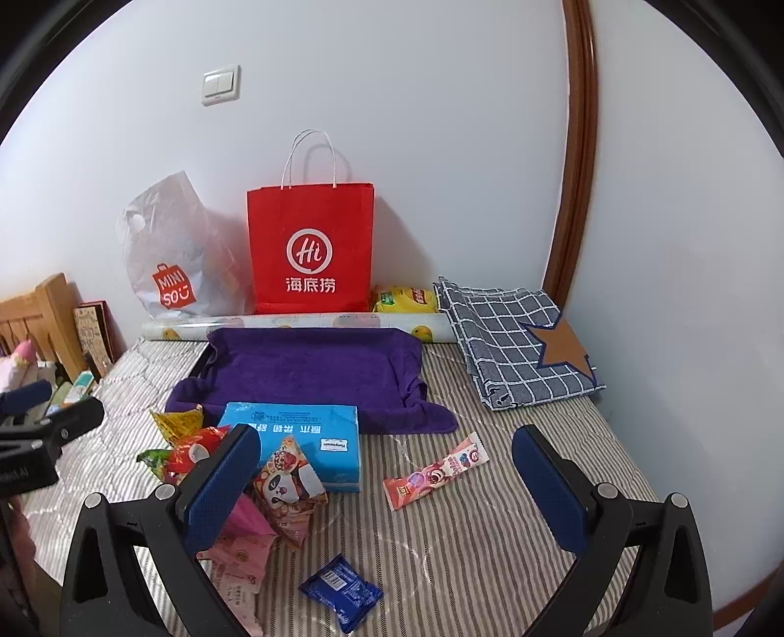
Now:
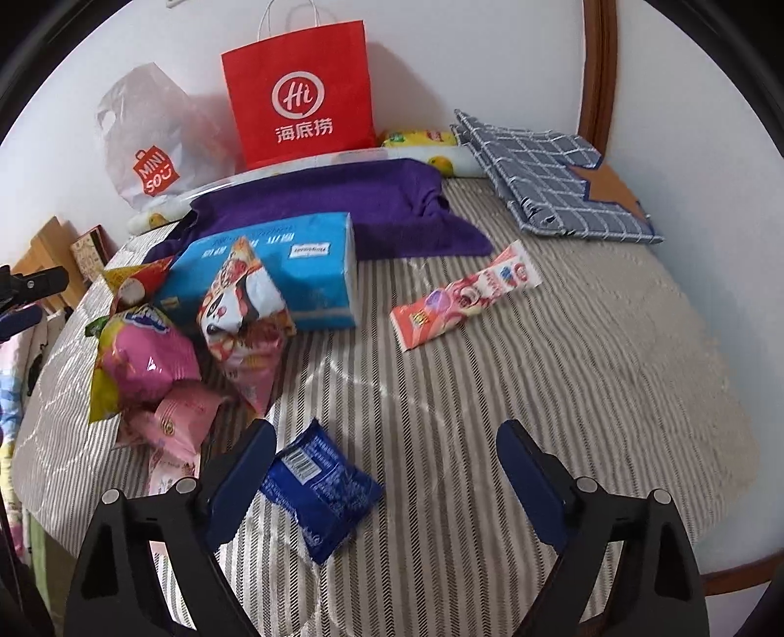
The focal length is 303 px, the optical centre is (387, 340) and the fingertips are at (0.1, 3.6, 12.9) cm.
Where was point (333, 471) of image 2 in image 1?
[355, 584]
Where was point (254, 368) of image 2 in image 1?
[299, 521]
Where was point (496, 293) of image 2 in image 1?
[455, 472]
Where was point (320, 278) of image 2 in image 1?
[343, 468]
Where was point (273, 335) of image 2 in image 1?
[313, 504]
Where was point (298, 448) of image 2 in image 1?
[330, 570]
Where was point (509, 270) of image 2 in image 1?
[466, 455]
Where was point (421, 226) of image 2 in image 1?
[406, 414]
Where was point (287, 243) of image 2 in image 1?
[317, 435]
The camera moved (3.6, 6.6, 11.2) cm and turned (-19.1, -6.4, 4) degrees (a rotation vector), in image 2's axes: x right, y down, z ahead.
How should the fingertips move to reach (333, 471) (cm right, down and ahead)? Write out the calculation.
In image 1: (355, 584)
Lens distortion: noticeable, but triangulation still works here
Corrected for the turn = (355, 584) rotated by (19.1, 6.4, -4) degrees = (403, 449)
Disparity in x = 403 - 333 = 70 px
Pixels from centre = 403 - 387 = 16 px
Depth = (focal length * move right - pixels from centre * move ahead) / disparity = (303 * 3.6 - 16 * 11.2) / 70 = (1090.8 - 179.2) / 70 = 911.6 / 70 = 13.0 cm
Right of the camera: about -2.5 cm
Down from the camera: about 6.1 cm
From the fingertips = (right, down, depth) - fingertips = (-2.5, 6.1, 13.0) - (0.1, 3.6, 12.9) = (-2.6, 2.5, 0.1) cm
Is that point where the fingertips would close? no
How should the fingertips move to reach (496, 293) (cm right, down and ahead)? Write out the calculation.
In image 1: (455, 472)
Lens distortion: too large to triangulate
Estimated depth: about 20.6 cm
Right of the camera: about 7.9 cm
Down from the camera: about -3.4 cm
From the fingertips = (right, down, depth) - fingertips = (7.9, -3.4, 20.6) - (0.1, 3.6, 12.9) = (7.8, -7.0, 7.7) cm
Is that point where the fingertips would close? no
